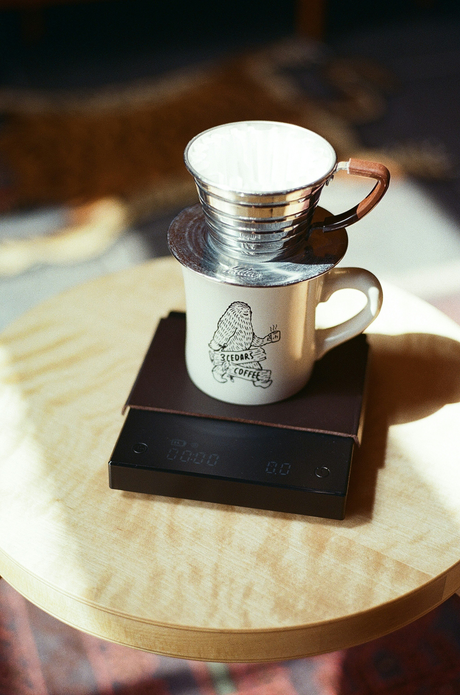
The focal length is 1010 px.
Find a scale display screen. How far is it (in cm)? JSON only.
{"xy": [225, 459], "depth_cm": 66.7}
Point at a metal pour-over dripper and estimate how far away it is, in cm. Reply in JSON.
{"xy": [259, 185], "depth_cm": 68.9}
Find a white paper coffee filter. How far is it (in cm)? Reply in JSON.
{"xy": [259, 157], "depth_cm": 68.3}
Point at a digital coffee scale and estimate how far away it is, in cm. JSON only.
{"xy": [242, 435], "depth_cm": 68.4}
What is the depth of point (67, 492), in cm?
68.3
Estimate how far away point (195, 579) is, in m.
0.630
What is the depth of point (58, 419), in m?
0.736
